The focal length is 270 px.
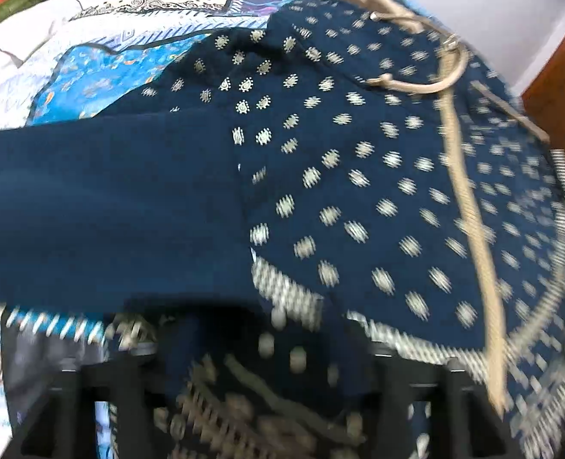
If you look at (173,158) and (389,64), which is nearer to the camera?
(173,158)

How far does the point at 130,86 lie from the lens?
0.526ft

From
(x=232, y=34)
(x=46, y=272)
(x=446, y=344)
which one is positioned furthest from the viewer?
(x=232, y=34)

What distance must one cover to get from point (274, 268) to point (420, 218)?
0.292 ft

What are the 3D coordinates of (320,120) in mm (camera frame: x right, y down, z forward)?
(25, -70, 158)

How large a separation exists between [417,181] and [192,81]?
6.71 inches

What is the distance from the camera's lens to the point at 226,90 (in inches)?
6.45

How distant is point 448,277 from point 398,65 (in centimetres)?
17.0

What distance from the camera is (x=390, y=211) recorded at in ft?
0.457

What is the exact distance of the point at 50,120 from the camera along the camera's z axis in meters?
0.131

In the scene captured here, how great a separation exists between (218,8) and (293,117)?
237 millimetres

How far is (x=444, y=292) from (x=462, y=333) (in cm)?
2.7

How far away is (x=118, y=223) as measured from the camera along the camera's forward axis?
10.7cm

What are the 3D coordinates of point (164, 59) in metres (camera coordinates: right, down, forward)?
(-0.097, -0.145, 0.173)

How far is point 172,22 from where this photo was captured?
20.5 centimetres

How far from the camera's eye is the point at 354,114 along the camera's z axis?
0.159 meters

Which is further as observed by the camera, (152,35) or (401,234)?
(152,35)

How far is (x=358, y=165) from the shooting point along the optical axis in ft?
0.493

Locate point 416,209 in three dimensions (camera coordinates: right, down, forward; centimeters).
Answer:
(7.9, -1.2, 14.1)

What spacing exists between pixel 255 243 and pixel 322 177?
0.058 meters

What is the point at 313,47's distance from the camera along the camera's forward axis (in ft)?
0.547

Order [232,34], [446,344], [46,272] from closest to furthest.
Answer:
1. [46,272]
2. [446,344]
3. [232,34]

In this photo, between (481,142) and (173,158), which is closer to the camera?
(173,158)
